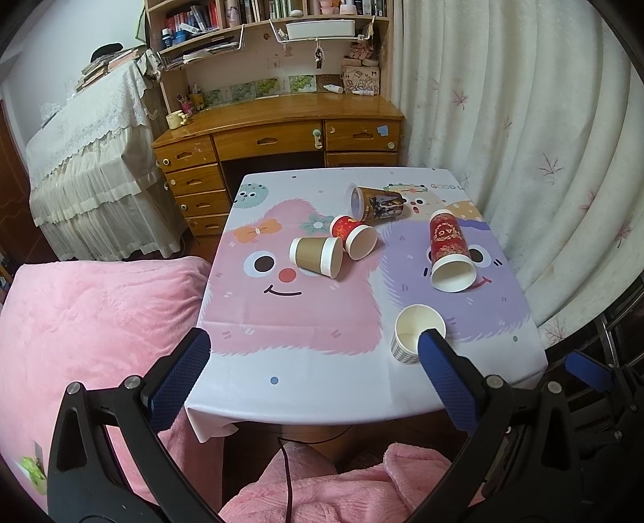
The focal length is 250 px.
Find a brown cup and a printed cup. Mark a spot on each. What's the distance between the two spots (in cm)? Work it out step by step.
Brown cup: pixel (318, 255), depth: about 48.9 cm
Printed cup: pixel (453, 266), depth: about 45.6 cm
Gap in the image plane: about 27.9 cm
Depth gap = 48.9 - 45.6 = 3.3 cm
Total distance = sqrt(gap in the image plane^2 + depth gap^2) = sqrt(27.9^2 + 3.3^2) = 28.1 cm
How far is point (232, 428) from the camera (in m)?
0.426
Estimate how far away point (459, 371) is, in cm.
7.6
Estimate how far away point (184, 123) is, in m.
1.203
